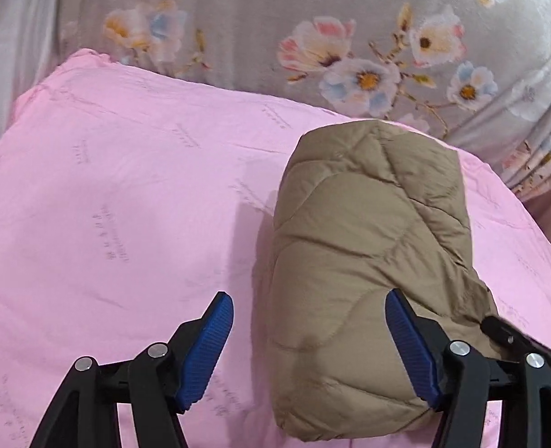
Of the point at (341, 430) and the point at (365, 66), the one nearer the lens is the point at (341, 430).
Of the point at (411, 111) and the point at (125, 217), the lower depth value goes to the point at (125, 217).
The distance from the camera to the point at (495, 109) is 614mm.
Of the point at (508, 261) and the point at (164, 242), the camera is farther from the point at (508, 261).
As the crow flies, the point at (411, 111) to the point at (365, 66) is 208mm.
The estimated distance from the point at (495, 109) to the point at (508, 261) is 486mm.
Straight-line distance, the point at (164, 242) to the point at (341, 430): 306mm.
